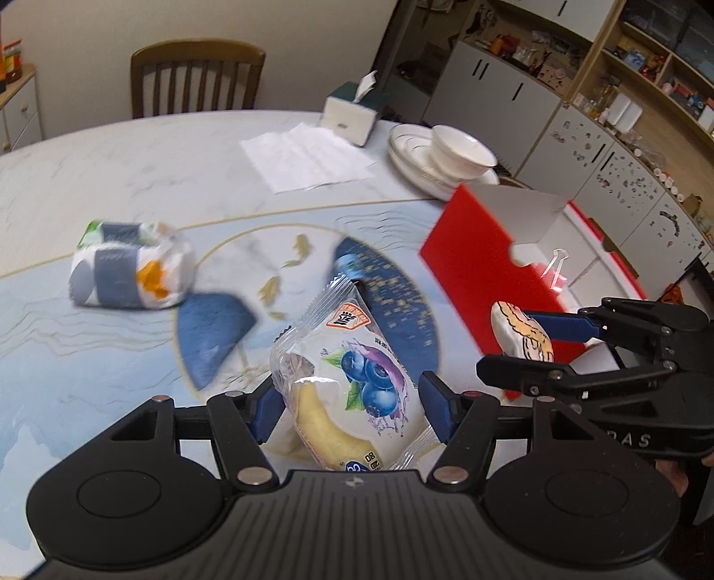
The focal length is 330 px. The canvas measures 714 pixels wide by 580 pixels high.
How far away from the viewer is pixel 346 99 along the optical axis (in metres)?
0.477

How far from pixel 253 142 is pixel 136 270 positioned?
1.016 feet

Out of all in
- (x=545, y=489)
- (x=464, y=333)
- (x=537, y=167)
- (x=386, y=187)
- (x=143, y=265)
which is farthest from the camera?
(x=537, y=167)

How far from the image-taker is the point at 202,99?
0.930 metres

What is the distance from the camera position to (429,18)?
2.088m

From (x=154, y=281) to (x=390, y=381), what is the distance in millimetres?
205

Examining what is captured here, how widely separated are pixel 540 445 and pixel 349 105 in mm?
540

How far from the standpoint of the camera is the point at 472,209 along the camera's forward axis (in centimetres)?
31.1

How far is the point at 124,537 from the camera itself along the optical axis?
0.114 feet

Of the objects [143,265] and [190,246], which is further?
[190,246]

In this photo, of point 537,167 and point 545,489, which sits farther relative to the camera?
point 537,167

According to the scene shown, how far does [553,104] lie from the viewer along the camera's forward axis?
1.520m

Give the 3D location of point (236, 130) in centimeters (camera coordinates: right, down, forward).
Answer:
(-18.5, -26.3, 45.9)

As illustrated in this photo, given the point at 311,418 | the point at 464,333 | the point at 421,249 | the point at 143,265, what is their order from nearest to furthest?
the point at 311,418 → the point at 143,265 → the point at 464,333 → the point at 421,249

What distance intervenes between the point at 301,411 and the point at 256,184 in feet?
1.119

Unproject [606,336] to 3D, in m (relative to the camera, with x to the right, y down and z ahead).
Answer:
(0.158, 0.024, 0.163)

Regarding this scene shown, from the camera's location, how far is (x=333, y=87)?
116.9 centimetres

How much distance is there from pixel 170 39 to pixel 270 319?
3.520ft

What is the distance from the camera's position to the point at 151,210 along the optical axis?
1.029 feet

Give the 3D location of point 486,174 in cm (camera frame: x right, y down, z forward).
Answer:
(23.3, -21.4, 52.4)

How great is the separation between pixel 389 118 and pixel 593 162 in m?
1.744

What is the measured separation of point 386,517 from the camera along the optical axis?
0.049 meters

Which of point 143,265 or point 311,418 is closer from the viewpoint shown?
point 311,418
